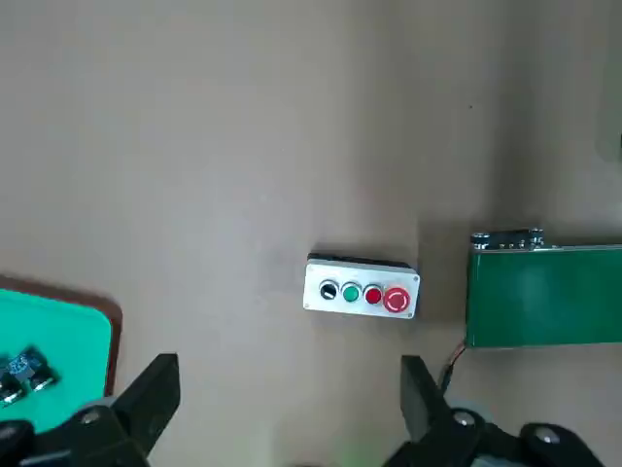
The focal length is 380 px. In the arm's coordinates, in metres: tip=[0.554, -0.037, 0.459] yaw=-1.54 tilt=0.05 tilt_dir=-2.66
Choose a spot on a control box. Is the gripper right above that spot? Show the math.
Control box: pixel (362, 288)
Going straight down, the gripper lands at: (305, 220)
Offset right in the picture ≈ 0.083 m
Offset up in the picture ≈ -0.093 m
Picture right, in the arm's axes = (cos(yaw), sin(yaw)) = (cos(-1.54), sin(-1.54)) = (0.031, -1.000)
Picture up, in the arm's axes = (-sin(yaw), cos(yaw)) = (1.000, 0.031)
Move = offset right * picture right + offset up * picture up = 0.083 * (0.031, -1.000) + (-0.093) * (1.000, 0.031) = (-0.090, -0.086) m
Target = tip + move = (0.554, -0.037) + (-0.090, -0.086) = (0.464, -0.123) m
Distance to move = sqrt((-0.090)^2 + (-0.086)^2) = 0.124 m
Lined up (within 0.02 m)? 0.124 >= 0.02, so no
